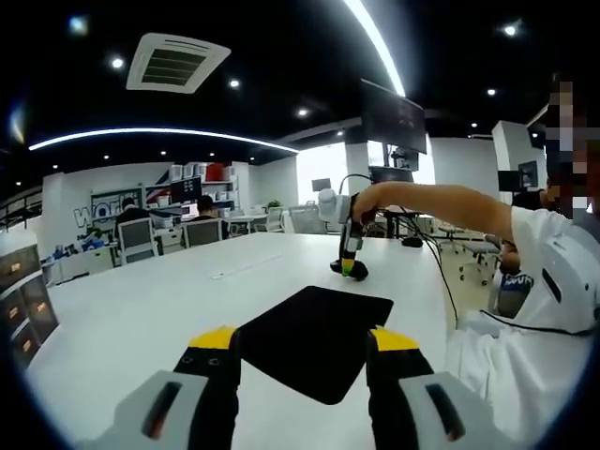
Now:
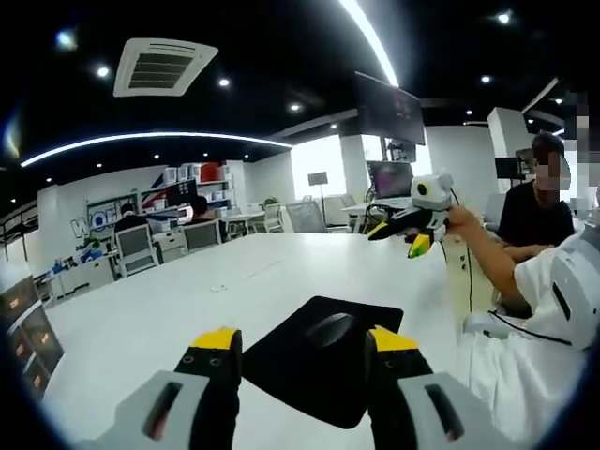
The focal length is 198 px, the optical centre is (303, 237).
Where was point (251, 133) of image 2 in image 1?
[258, 136]
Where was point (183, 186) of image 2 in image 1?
[188, 183]
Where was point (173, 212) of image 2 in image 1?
[177, 209]
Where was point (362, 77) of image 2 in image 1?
[367, 84]
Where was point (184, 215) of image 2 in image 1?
[187, 212]
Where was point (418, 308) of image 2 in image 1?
[410, 301]
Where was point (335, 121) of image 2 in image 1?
[341, 128]
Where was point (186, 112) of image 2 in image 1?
[195, 111]
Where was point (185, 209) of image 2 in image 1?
[188, 206]
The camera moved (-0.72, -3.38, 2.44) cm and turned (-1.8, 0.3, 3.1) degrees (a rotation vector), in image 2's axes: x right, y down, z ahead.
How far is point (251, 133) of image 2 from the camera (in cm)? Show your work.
In image 1: (258, 136)
Lens distortion: too large to triangulate
Estimated depth: about 452.3 cm
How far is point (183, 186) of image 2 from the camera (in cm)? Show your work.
In image 1: (188, 183)
Lens distortion: too large to triangulate
Estimated depth: about 251.8 cm
